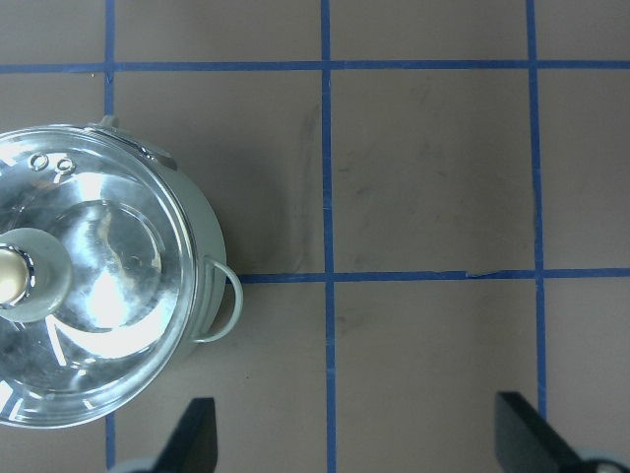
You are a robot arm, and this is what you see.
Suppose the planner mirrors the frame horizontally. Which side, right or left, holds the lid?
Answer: right
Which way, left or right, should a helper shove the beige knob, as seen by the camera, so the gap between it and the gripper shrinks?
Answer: right
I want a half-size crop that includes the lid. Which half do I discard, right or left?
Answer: right
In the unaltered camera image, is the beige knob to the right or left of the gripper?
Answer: left
